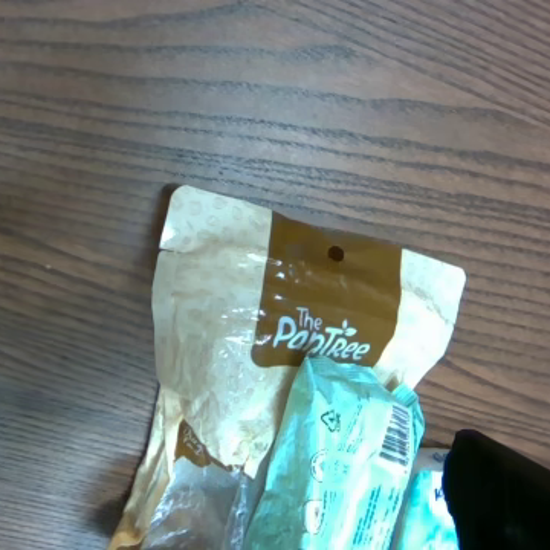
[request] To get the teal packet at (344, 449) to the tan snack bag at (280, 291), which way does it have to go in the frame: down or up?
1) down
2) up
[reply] 2
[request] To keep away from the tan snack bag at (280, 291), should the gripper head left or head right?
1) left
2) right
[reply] 1
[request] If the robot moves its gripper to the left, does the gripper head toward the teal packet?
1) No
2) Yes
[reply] 1
